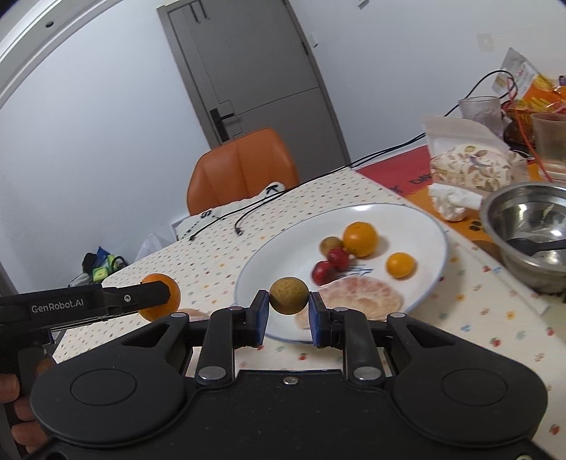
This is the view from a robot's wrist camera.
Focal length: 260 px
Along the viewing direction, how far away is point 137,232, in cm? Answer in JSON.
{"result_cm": 173.4}
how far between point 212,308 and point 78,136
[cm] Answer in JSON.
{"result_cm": 198.0}
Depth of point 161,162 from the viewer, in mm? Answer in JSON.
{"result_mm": 1612}
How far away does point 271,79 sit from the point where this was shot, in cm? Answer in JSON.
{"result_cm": 155.5}
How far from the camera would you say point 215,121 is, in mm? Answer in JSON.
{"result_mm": 1586}
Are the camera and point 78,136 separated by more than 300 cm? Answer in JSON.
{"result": false}
